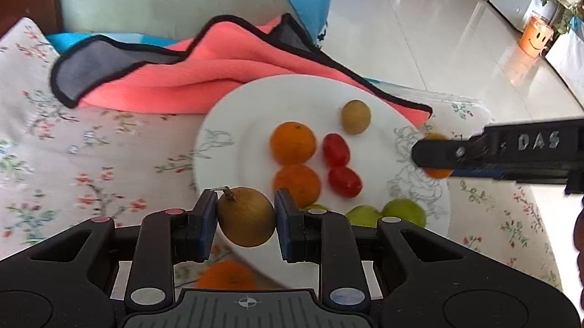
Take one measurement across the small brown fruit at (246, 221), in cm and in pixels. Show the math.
Real size ~ 2.5 cm
Edge pixels: (246, 187), (246, 247)
Apparent size = 247 - 187 = 60 px
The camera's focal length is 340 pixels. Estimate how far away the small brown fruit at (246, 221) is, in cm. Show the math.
Depth = focal length * real size / apparent size = 340 * 2.5 / 60 = 14.2 cm
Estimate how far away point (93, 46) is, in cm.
27.3
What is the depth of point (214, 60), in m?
0.290
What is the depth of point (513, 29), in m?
2.004
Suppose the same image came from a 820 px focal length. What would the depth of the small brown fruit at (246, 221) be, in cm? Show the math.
Depth = focal length * real size / apparent size = 820 * 2.5 / 60 = 34.2 cm
